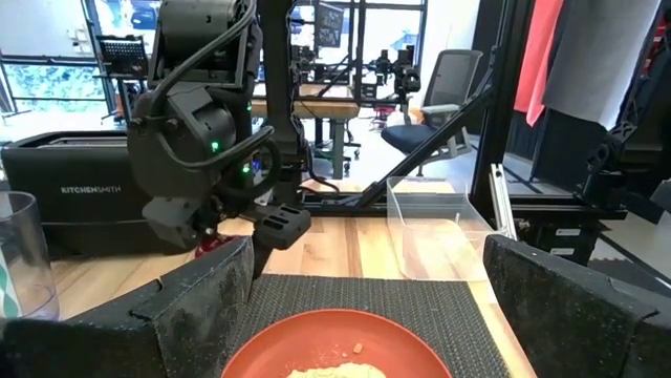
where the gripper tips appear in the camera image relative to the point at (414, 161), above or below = below
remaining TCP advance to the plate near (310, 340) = 17 centimetres
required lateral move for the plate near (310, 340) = left
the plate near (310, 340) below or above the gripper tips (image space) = below
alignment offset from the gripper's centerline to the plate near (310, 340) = 4 centimetres left / 20 centimetres down
